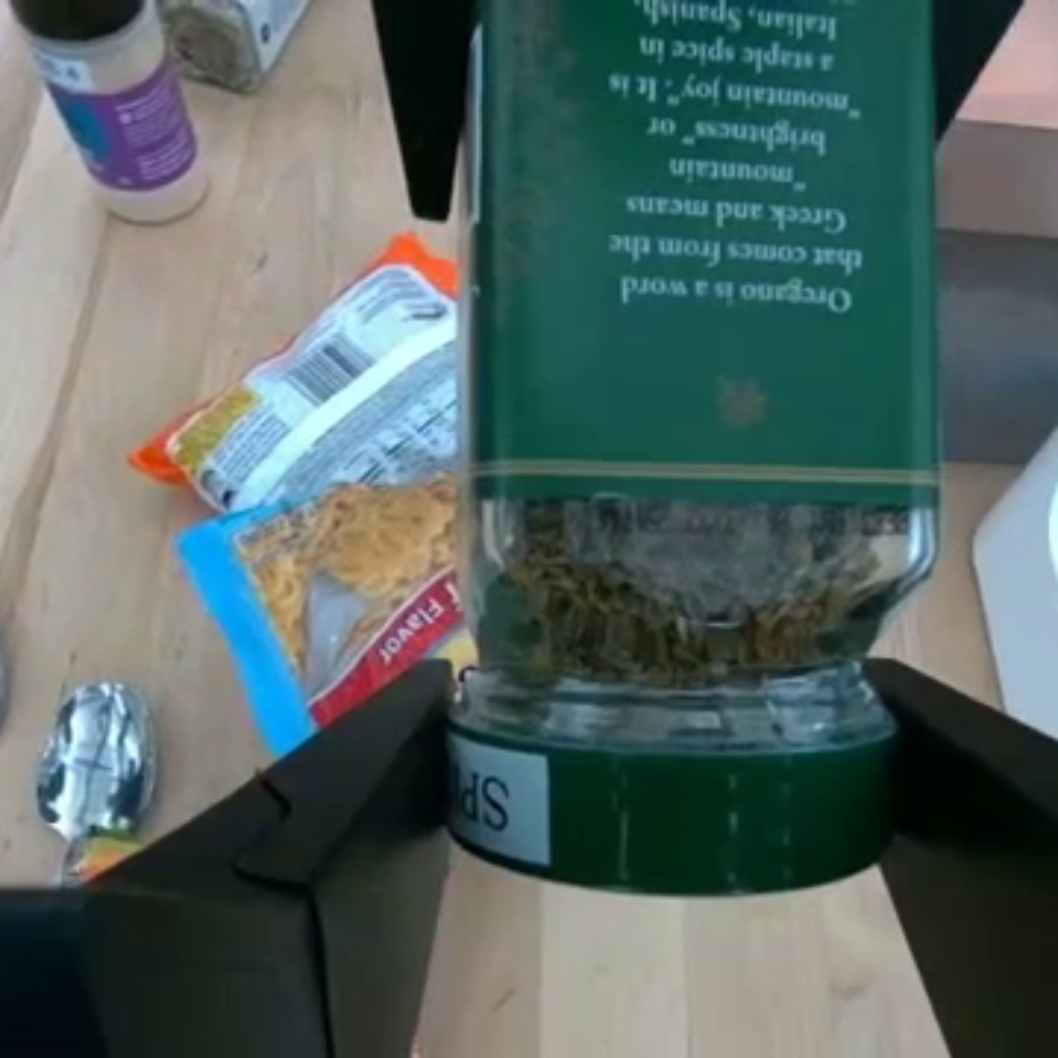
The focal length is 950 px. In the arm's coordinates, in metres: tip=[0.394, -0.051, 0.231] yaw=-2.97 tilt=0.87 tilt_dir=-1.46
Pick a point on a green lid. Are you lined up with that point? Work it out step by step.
Green lid: pixel (689, 821)
Where the gripper would land, going straight down: (652, 697)
Error right in the image ≈ -0.001 m
Error up in the image ≈ -0.020 m
Image right, in the arm's axes = (cos(yaw), sin(yaw)) = (cos(-2.97), sin(-2.97)) = (-0.985, -0.171)
Image up, in the arm's axes = (-sin(yaw), cos(yaw)) = (0.171, -0.985)
Move = error right × image right + error up × image up = -0.001 × (-0.985, -0.171) + (-0.020) × (0.171, -0.985) = (-0.002, 0.020) m
Goal = tip + move = (0.394, -0.051) + (-0.002, 0.020) = (0.392, -0.031) m
Distance to move = √((-0.002)² + 0.020²) = 0.02010 m
Lined up (within 0.02 m)? 0.02010 ≥ 0.02, so no
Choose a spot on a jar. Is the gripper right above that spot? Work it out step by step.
Jar: pixel (703, 421)
Where the gripper would land, going straight down: (652, 697)
Error right in the image ≈ -0.001 m
Error up in the image ≈ 0.009 m
Image right, in the arm's axes = (cos(yaw), sin(yaw)) = (cos(-2.97), sin(-2.97)) = (-0.985, -0.171)
Image up, in the arm's axes = (-sin(yaw), cos(yaw)) = (0.171, -0.985)
Move = error right × image right + error up × image up = -0.001 × (-0.985, -0.171) + 0.009 × (0.171, -0.985) = (0.003, -0.009) m
Goal = tip + move = (0.394, -0.051) + (0.003, -0.009) = (0.397, -0.060) m
Distance to move = √(0.003² + (-0.009)²) = 0.009 m
Lined up (within 0.02 m)? 0.009 < 0.02, so yes
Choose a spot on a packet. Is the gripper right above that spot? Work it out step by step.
Packet: pixel (324, 574)
Where the gripper would land, going straight down: (652, 697)
Error right in the image ≈ -0.070 m
Error up in the image ≈ 0.092 m
Image right, in the arm's axes = (cos(yaw), sin(yaw)) = (cos(-2.97), sin(-2.97)) = (-0.985, -0.171)
Image up, in the arm's axes = (-sin(yaw), cos(yaw)) = (0.171, -0.985)
Move = error right × image right + error up × image up = -0.070 × (-0.985, -0.171) + 0.092 × (0.171, -0.985) = (0.085, -0.079) m
Goal = tip + move = (0.394, -0.051) + (0.085, -0.079) = (0.479, -0.130) m
Distance to move = √(0.085² + (-0.079)²) = 0.116 m
Lined up (within 0.02 m)? 0.116 ≥ 0.02, so no
